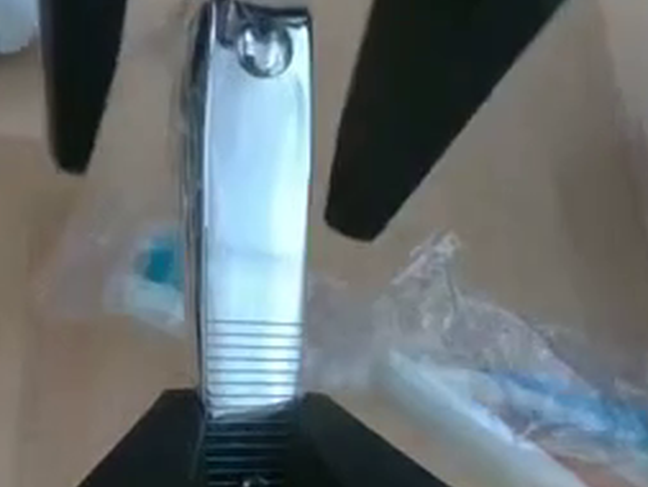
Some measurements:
If I'm looking through this camera, how far away is the surface at (467,65)? Use meters. Format: JSON
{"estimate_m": 0.110}
which one closer to camera, the surface at (224,178) or the surface at (62,362)? Format: JSON
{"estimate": "surface at (224,178)"}
what's the real distance the surface at (467,65) to the surface at (224,178)
Use meters. Format: JSON
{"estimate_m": 0.034}
For my depth test, please say which of the surface at (339,383) and the surface at (557,60) is the farther object. Format: JSON
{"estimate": "surface at (557,60)"}
camera to the surface at (14,439) distance pls
Use meters. Format: JSON
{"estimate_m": 0.150}
Checking: how far is the surface at (577,24) from my camera right now? Use meters. Format: JSON
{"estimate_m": 0.225}
Measure the straight-line distance from the surface at (577,24) to the surface at (339,383). Use meters. Format: JSON
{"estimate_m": 0.115}
